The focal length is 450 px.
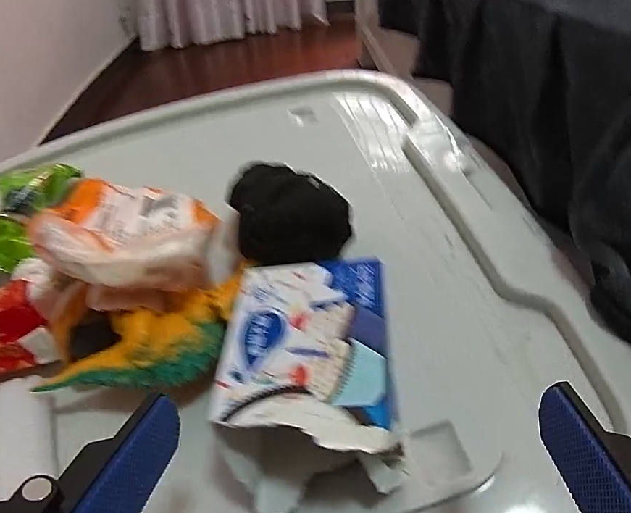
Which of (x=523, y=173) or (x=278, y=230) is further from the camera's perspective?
(x=523, y=173)

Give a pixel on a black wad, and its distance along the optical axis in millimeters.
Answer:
[290,210], 204 millimeters

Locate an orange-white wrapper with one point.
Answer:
[124, 232]

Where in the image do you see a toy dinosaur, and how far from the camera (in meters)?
(153,348), 0.177 meters

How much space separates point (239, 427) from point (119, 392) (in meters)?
0.103

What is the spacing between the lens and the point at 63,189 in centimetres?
29.8

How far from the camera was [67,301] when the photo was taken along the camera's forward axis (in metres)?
0.198

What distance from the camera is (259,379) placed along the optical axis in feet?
0.449

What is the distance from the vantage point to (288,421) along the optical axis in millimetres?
124

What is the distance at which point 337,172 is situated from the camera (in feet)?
0.994

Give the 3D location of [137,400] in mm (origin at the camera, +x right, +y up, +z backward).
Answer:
(-86, -67, -192)

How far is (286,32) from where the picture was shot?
1795 millimetres

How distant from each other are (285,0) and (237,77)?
53.7 cm

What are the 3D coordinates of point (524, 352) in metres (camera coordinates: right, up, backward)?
(0.096, -0.044, -0.186)

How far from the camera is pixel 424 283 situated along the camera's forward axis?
0.733 feet

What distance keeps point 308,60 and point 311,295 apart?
5.028 ft

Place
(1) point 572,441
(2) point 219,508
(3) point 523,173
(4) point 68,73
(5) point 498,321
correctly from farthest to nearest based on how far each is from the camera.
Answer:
(4) point 68,73 → (3) point 523,173 → (5) point 498,321 → (2) point 219,508 → (1) point 572,441

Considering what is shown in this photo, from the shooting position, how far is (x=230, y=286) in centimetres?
19.9

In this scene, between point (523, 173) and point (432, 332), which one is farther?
point (523, 173)

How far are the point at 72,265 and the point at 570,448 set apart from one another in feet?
0.614

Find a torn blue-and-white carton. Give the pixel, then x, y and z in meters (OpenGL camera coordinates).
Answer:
(308, 340), at (-0.002, -0.028, -0.145)
